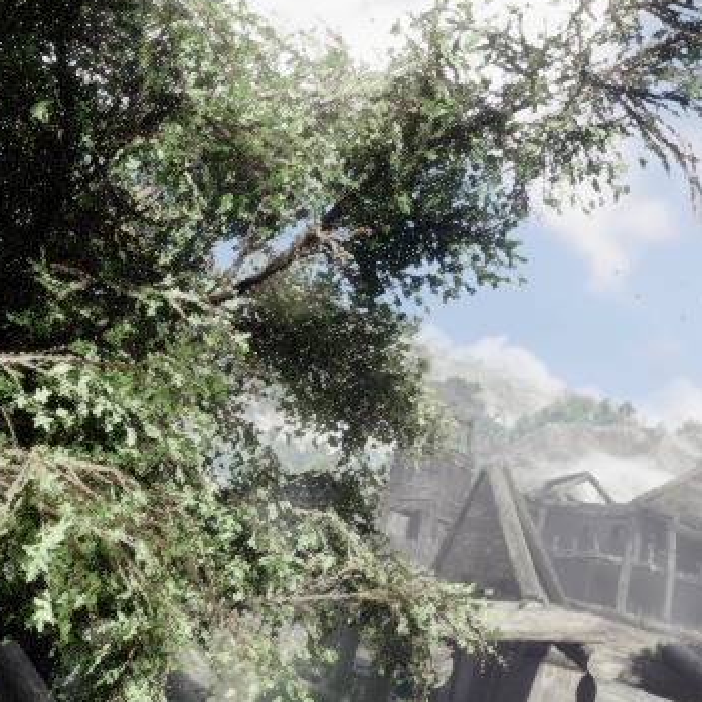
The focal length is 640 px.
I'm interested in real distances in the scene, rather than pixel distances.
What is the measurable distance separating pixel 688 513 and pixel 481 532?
2435 centimetres

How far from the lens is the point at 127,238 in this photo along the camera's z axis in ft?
13.8

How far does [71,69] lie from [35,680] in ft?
43.6

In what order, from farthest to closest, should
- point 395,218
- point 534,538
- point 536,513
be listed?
point 536,513, point 534,538, point 395,218

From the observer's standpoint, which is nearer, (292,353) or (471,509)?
(292,353)

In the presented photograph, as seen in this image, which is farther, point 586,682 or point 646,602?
point 646,602

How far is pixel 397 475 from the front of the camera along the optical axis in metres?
38.3

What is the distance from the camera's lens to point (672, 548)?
3088 cm

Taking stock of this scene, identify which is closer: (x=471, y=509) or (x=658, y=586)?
(x=471, y=509)

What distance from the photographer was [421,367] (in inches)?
294

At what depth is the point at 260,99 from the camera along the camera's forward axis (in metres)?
7.10

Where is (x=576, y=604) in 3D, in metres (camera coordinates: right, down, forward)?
(6.89, 7.95, 20.33)

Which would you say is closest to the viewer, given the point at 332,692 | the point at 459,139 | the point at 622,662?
the point at 459,139

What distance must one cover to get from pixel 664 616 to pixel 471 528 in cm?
1839

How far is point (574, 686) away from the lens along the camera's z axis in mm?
10877

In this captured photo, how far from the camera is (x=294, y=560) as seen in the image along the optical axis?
280 inches

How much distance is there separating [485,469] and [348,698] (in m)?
6.42

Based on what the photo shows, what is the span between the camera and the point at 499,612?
30.6 feet

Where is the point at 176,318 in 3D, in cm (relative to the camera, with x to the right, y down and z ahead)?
(-128, -22, 457)

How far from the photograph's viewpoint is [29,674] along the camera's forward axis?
1264cm

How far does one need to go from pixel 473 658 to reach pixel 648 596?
23.4 meters

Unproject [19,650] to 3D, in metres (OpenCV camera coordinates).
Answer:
(-7.24, 6.52, 12.99)

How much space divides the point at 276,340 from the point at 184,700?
13853 millimetres
